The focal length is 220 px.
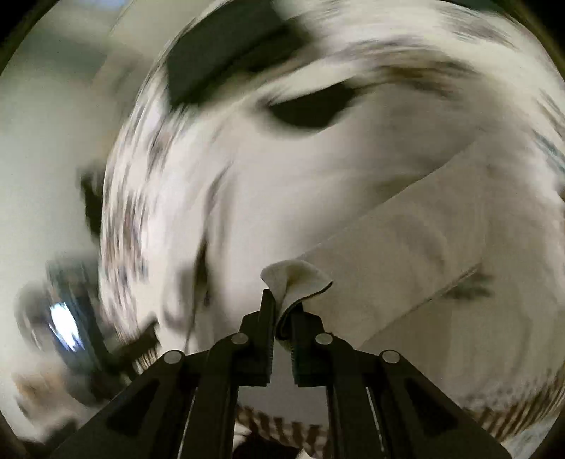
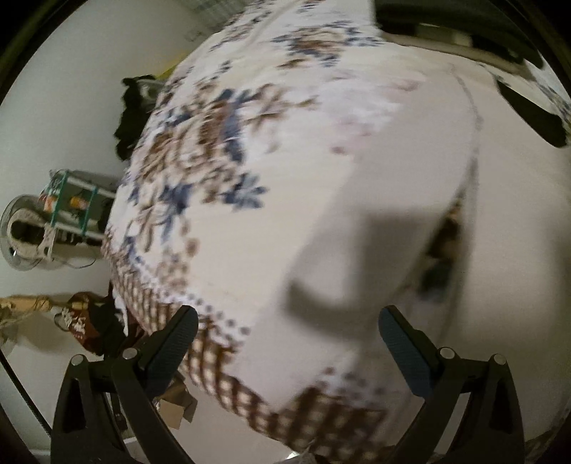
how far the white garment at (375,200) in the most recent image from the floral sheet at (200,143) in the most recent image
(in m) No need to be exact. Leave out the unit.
0.33
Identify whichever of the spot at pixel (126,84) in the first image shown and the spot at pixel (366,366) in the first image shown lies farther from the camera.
spot at pixel (126,84) in the first image shown
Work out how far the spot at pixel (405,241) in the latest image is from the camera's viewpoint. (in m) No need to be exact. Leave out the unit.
0.18
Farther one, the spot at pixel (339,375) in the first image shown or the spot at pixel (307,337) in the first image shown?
spot at pixel (307,337) in the first image shown
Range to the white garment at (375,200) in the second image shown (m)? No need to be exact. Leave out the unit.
0.20
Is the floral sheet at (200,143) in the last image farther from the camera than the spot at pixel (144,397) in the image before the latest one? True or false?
true
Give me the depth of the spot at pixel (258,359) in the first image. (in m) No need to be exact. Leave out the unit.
0.07
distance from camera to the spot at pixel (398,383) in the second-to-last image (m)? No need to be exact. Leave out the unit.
0.05
